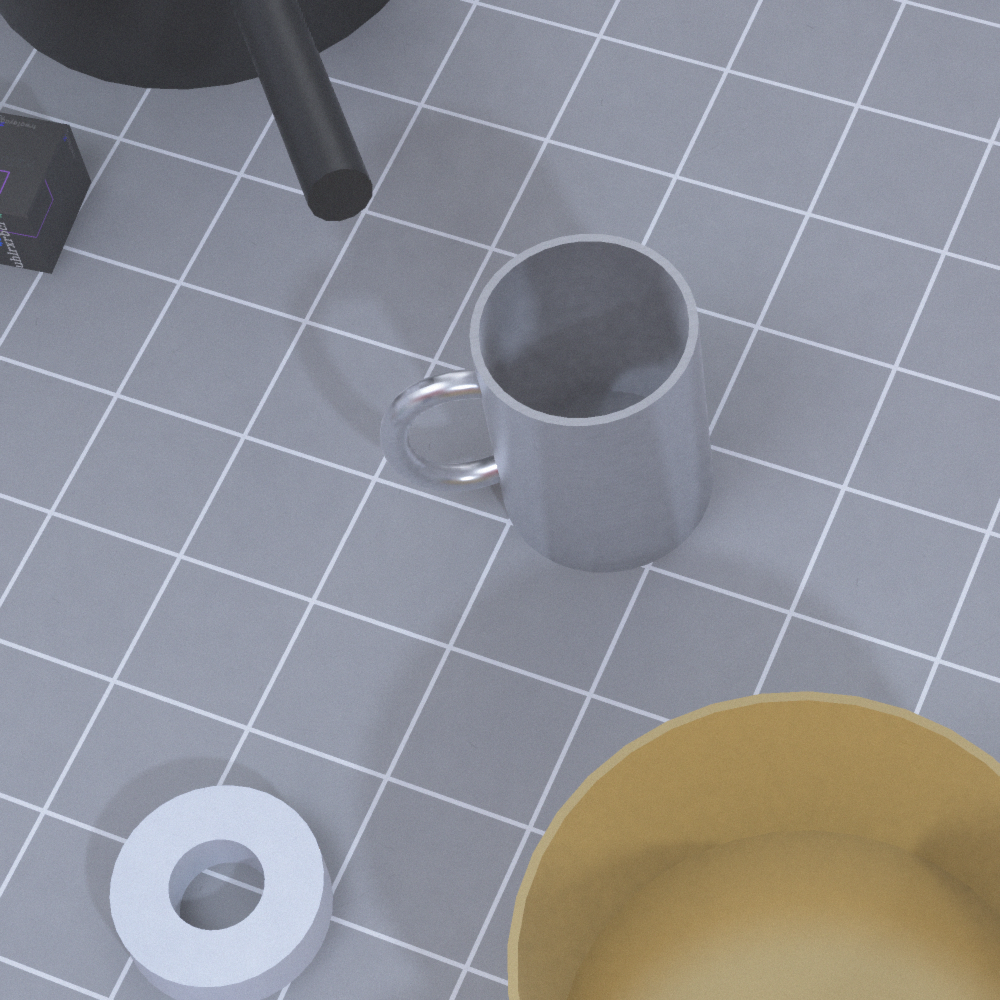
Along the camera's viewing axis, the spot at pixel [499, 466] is 103.3 cm out.
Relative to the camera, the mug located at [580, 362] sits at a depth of 106.7 cm.
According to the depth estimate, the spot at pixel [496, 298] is 100.4 cm from the camera.
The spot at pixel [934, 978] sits 96.1 cm from the camera.
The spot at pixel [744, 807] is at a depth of 97.3 cm.
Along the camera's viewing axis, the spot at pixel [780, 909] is 97.8 cm out.
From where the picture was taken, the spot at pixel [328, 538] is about 107.1 cm away.
